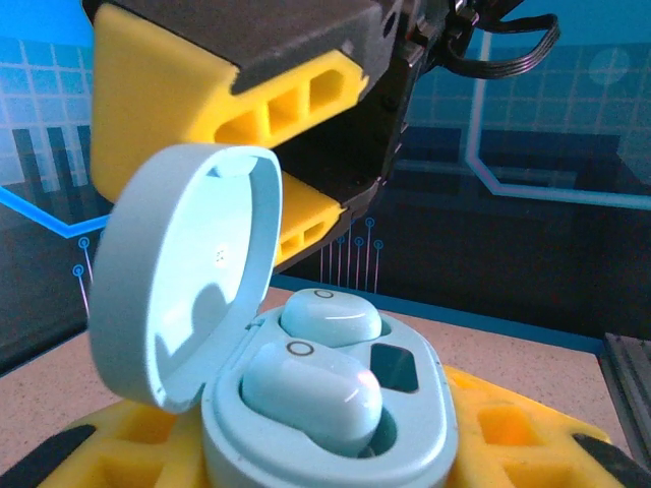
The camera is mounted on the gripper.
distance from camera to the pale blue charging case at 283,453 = 4.7 cm
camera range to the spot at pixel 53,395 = 46.5 cm
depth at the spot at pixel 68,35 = 53.7 cm
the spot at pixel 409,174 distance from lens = 64.7 cm
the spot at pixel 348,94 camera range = 9.6 cm
